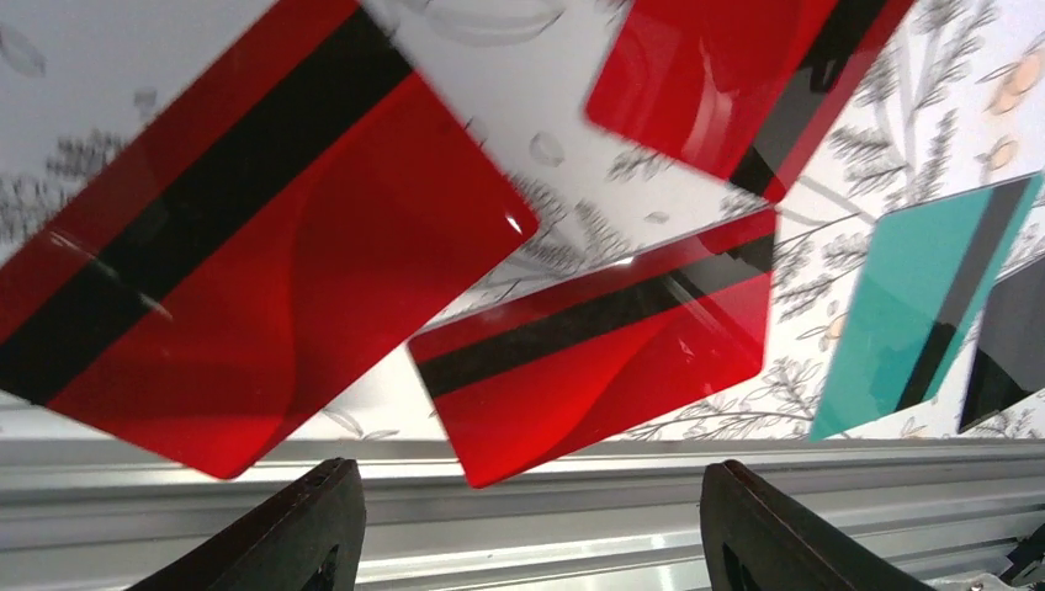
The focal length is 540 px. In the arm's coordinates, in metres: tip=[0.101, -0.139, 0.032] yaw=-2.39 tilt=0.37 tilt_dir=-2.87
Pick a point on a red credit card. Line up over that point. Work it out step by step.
Red credit card: at (302, 209)
Going straight down, the gripper lands at: (491, 378)
Gap right in the picture: about -0.028 m
Gap up in the picture: about 0.046 m
Picture right, in the arm's axes = (cos(yaw), sin(yaw)) = (cos(-2.39), sin(-2.39)) = (-0.731, -0.683)
Picture up, in the arm's axes = (-sin(yaw), cos(yaw)) = (0.683, -0.731)
Move = gap right * picture right + gap up * picture up = -0.028 * (-0.731, -0.683) + 0.046 * (0.683, -0.731) = (0.052, -0.015) m
Goal = tip + move = (0.101, -0.139) + (0.052, -0.015) = (0.153, -0.154) m
Length of the move = sqrt(0.052^2 + (-0.015)^2) = 0.054 m
Lined up already (within 0.02 m)? 0.054 >= 0.02, so no
